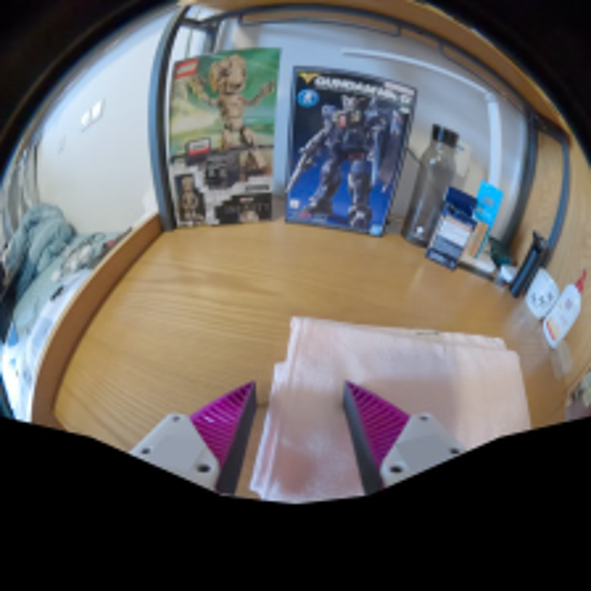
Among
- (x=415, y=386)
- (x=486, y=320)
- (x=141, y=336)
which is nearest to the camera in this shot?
(x=415, y=386)

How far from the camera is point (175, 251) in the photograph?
0.352 meters

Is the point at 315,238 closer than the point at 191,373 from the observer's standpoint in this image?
No

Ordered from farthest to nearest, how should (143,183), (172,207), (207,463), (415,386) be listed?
1. (143,183)
2. (172,207)
3. (415,386)
4. (207,463)

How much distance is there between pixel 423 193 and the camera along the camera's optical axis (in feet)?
1.165

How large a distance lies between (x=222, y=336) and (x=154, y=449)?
18.1cm

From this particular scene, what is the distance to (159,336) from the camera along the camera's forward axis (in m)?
0.233

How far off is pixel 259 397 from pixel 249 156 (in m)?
0.366

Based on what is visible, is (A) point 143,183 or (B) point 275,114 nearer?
(B) point 275,114

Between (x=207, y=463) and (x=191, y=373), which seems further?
(x=191, y=373)

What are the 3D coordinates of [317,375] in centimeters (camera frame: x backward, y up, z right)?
(-21.1, -7.8, 2.1)

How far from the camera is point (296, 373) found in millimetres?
213

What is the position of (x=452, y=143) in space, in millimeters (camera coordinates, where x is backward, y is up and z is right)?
(-271, 275, 285)

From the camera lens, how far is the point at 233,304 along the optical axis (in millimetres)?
277

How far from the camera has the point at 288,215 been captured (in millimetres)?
417

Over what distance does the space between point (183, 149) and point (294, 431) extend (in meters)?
0.443

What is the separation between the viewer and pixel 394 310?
0.287m

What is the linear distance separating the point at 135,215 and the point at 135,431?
777 mm

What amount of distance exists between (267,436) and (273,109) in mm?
447

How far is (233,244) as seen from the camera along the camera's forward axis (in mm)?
373

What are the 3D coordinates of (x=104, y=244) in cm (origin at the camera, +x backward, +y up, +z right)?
(-63.1, 19.4, -73.6)

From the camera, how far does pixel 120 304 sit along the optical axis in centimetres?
25.9

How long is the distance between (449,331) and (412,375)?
10.9cm
